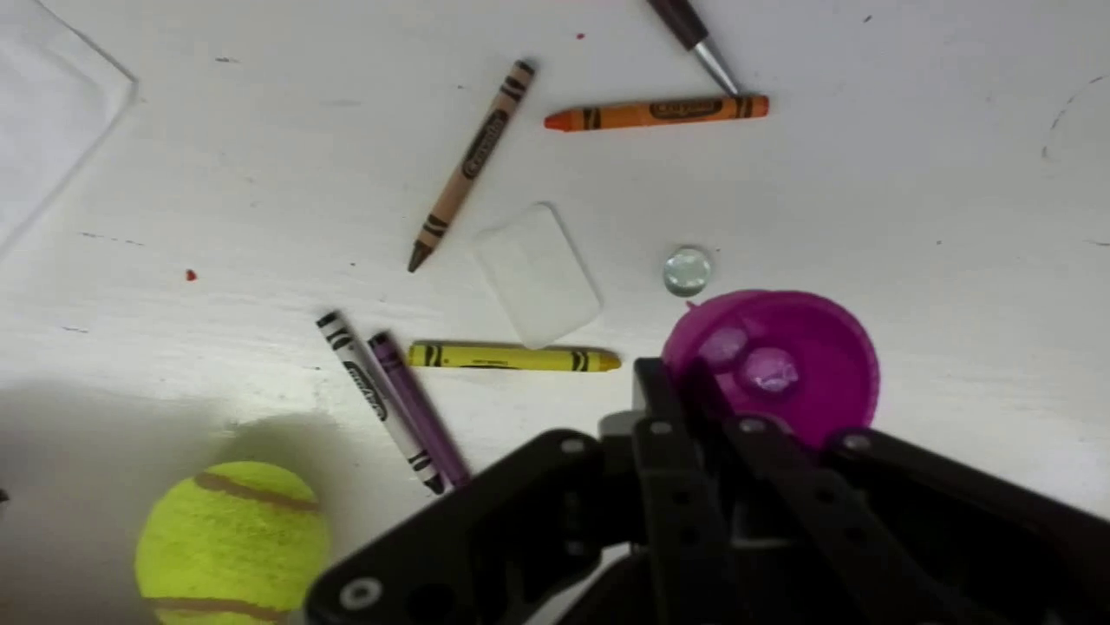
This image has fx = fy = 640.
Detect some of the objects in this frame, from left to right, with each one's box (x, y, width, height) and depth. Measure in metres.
white cloth: [0, 0, 132, 254]; 0.234 m
yellow tennis ball: [135, 462, 195, 163]; 0.216 m
purple crayon: [368, 332, 103, 156]; 0.267 m
brown crayon: [408, 61, 126, 212]; 0.245 m
yellow crayon: [408, 342, 213, 30]; 0.261 m
white rectangular eraser: [474, 203, 127, 146]; 0.266 m
brown crayon: [545, 95, 224, 37]; 0.254 m

